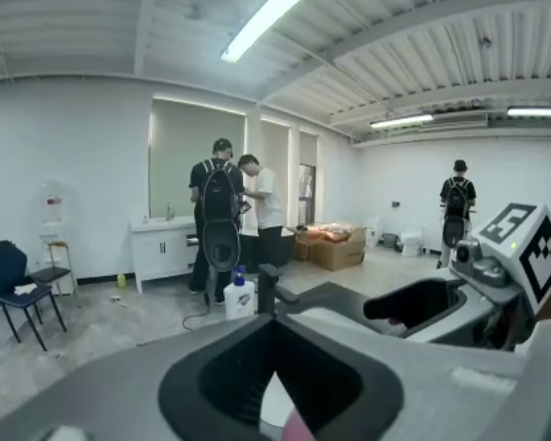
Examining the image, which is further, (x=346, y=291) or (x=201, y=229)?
(x=201, y=229)

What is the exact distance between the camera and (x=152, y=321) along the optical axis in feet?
5.02

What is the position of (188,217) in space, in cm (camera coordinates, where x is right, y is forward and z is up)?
(-121.1, 262.4, 4.3)

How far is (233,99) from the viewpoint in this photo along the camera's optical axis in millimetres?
2856

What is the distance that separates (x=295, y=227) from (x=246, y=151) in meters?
1.66

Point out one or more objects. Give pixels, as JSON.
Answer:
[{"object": "bottle", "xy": [297, 437]}]

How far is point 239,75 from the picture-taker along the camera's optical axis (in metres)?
2.41

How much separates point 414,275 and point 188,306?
10.359ft

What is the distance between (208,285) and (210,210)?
1.10m

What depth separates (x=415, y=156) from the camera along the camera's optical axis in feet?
12.39

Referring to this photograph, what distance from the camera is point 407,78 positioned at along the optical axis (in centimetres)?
209.3

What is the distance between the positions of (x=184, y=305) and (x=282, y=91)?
3.02 meters

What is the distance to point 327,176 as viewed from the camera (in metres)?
4.31

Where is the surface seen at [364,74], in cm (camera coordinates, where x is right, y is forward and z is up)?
(122.1, 222.2, 198.8)

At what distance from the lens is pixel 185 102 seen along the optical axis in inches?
97.58

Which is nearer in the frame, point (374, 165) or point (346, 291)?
point (346, 291)

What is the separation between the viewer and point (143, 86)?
6.671 ft

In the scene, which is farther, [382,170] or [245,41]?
[382,170]
